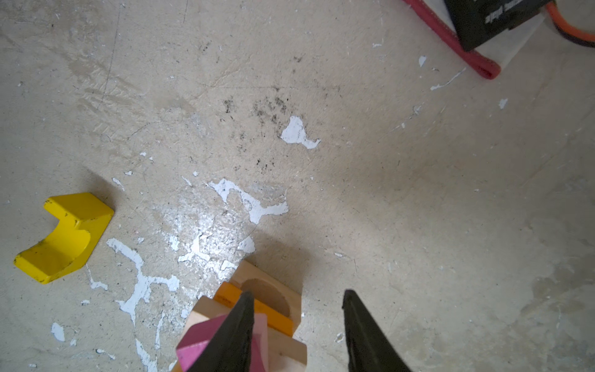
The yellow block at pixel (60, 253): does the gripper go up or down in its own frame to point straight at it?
down
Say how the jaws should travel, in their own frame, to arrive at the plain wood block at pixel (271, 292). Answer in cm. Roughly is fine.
2 to the left, 6 down, 5 forward
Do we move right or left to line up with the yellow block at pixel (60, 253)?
left
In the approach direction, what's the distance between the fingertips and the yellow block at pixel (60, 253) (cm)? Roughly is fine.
7
